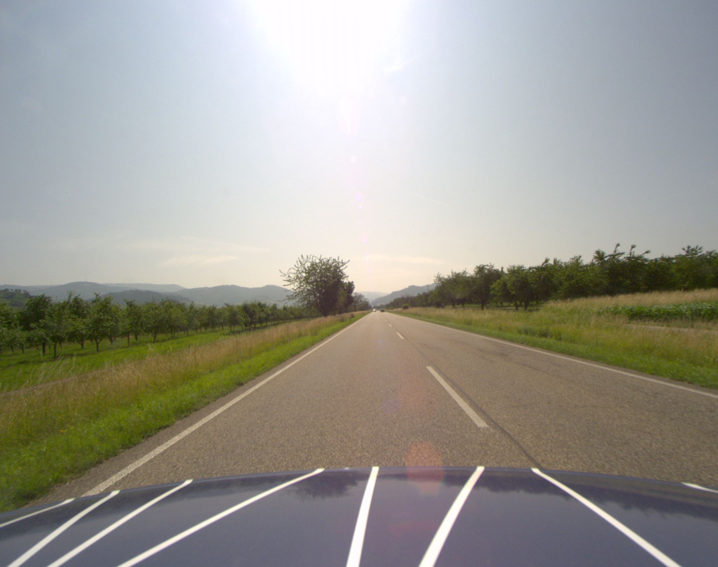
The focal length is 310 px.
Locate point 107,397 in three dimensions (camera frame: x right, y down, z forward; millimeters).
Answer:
(-4863, 2221, 6140)

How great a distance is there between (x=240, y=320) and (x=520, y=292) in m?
40.4

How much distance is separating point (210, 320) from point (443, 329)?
1755 inches

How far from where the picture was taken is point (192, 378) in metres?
8.65

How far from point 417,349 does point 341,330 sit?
1330cm

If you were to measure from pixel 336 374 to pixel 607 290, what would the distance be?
157 feet

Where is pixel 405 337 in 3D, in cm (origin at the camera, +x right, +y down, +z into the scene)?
(255, 298, 1669)

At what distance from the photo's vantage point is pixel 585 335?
38.3 ft

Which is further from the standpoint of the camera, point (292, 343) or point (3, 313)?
point (3, 313)

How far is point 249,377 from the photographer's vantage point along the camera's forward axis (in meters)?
7.94

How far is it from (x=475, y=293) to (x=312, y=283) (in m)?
27.9

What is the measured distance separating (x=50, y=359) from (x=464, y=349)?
32470mm

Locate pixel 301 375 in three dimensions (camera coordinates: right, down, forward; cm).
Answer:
(-150, 242, 804)

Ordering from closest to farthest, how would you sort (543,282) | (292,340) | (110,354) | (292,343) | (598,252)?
(292,343) < (292,340) < (110,354) < (543,282) < (598,252)

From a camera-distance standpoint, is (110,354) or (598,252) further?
(598,252)

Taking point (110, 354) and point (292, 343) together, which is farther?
point (110, 354)

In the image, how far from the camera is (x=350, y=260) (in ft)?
164

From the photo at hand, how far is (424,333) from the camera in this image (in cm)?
1875

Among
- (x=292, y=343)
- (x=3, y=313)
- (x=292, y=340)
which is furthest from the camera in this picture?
(x=3, y=313)

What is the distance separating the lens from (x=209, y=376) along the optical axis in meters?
9.39

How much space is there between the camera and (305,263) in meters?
51.6

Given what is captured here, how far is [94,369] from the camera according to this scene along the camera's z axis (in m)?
21.1

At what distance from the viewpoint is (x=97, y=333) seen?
29162 millimetres
